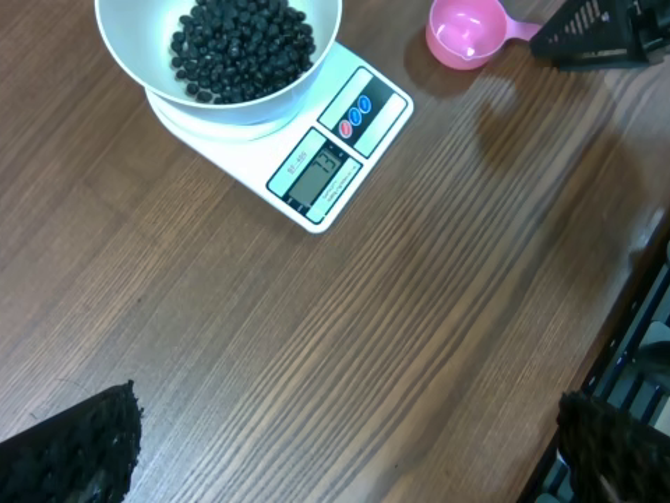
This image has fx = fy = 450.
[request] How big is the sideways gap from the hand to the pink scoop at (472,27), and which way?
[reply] right by 10.5 cm
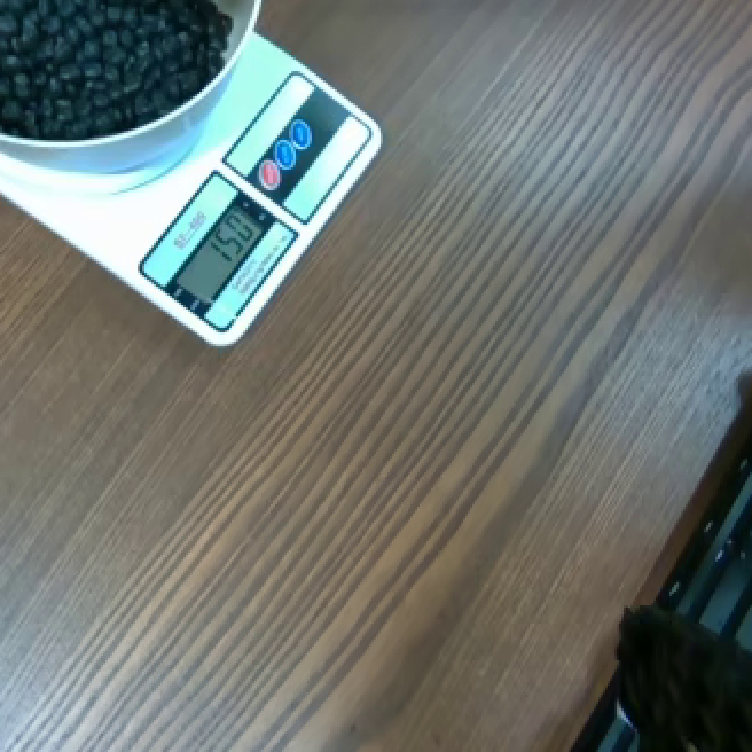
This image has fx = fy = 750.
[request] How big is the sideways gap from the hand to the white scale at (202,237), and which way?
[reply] left by 4.6 cm
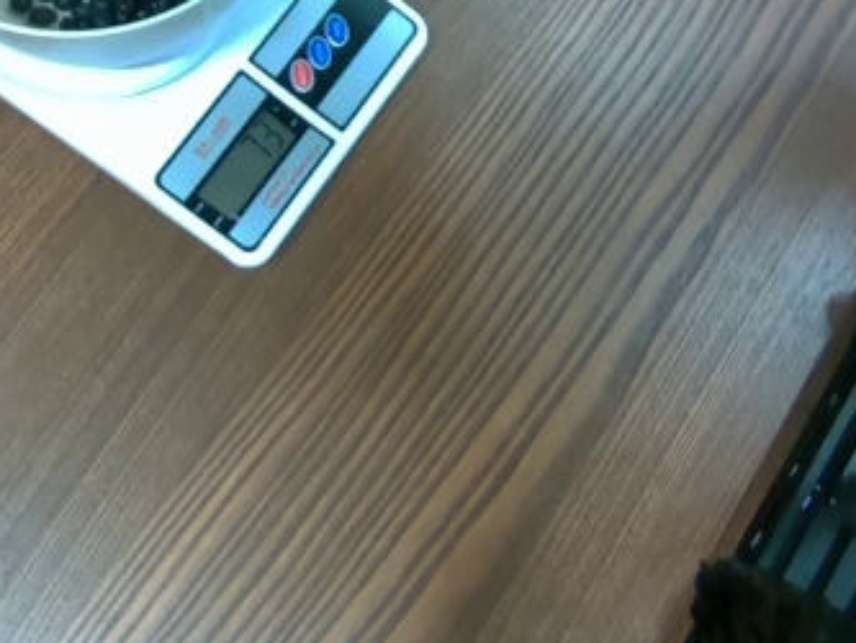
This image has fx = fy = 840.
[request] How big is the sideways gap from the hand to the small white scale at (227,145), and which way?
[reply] left by 4.6 cm
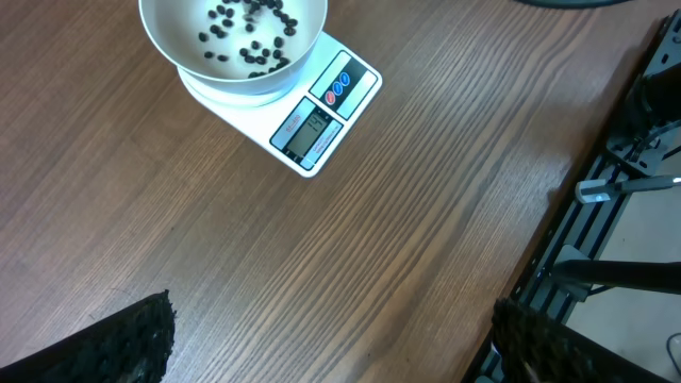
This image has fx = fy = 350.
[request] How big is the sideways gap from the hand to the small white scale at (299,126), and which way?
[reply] left by 4.6 cm
